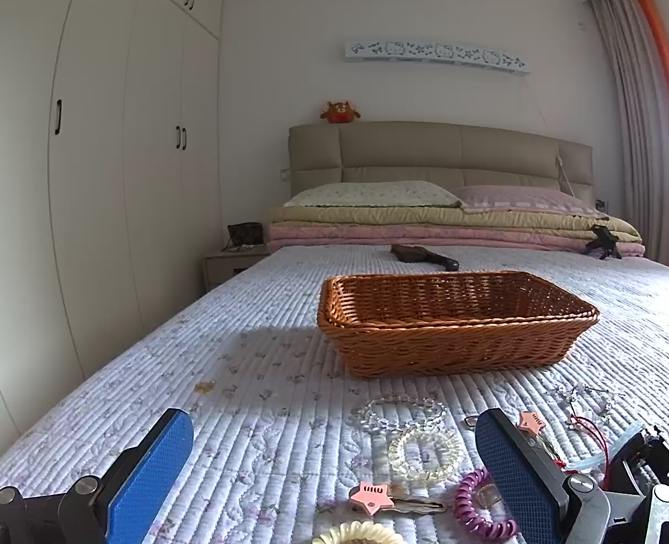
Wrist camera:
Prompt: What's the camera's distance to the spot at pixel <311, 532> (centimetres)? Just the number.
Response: 14

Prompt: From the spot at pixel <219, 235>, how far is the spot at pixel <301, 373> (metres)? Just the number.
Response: 1.95

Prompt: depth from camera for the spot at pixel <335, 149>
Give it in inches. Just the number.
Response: 72

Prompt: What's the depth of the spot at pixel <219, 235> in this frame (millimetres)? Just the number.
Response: 2100

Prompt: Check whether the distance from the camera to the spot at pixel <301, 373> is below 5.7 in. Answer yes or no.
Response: No

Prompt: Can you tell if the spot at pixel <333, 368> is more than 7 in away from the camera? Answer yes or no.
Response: Yes

